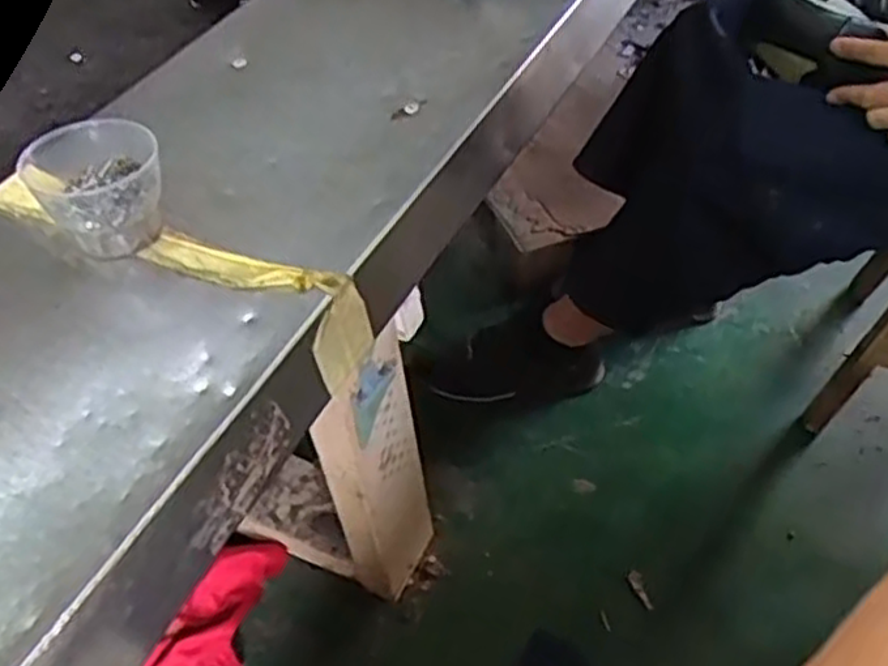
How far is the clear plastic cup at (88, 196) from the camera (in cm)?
45.1
